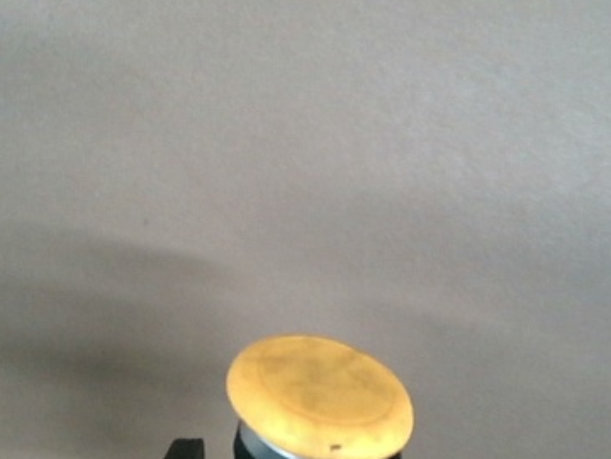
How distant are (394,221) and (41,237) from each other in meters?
0.121

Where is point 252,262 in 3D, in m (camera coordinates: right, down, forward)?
(-0.019, 0.012, 0.232)

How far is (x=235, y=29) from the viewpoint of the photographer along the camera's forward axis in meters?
0.216

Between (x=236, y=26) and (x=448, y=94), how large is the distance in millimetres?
76

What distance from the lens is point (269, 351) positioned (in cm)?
13.6

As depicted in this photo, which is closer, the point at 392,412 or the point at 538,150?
the point at 392,412

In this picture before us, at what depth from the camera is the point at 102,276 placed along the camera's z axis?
0.227 meters

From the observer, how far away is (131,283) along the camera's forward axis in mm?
229

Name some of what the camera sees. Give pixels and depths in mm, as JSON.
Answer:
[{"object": "round orange cap", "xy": [318, 400], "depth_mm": 125}]

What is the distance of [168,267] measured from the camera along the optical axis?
0.229m

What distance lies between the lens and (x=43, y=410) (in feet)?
0.767

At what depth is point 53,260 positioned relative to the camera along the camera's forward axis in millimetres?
224

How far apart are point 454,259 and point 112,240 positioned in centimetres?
12.1

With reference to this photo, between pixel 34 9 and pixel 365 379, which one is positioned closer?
pixel 365 379

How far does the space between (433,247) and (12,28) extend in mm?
157

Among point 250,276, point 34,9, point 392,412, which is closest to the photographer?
point 392,412

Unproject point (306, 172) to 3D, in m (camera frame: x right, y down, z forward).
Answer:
(0.000, -0.019, 0.228)

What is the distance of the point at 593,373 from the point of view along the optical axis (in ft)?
0.848
